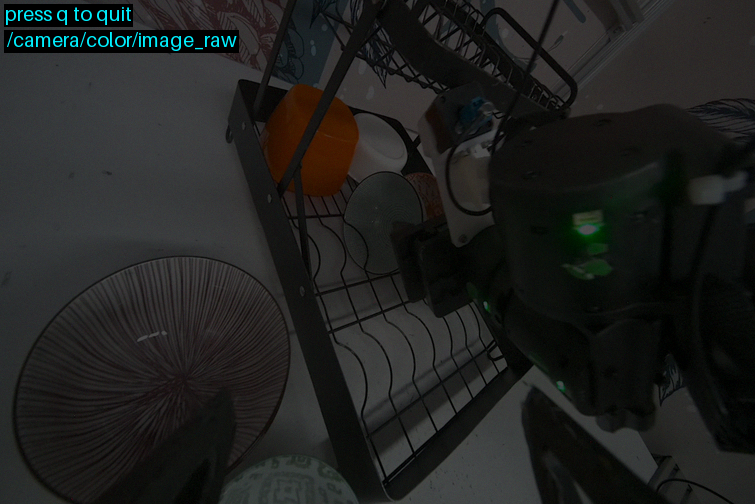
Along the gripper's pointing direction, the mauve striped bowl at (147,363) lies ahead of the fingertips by 7.0 centimetres.
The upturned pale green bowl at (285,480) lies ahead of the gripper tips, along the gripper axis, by 4.5 centimetres.
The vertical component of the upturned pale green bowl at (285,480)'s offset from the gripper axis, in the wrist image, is 13.6 centimetres down.
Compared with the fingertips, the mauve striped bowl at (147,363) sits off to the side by 13.9 centimetres left.
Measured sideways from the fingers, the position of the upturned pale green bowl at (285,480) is 5.8 centimetres left.
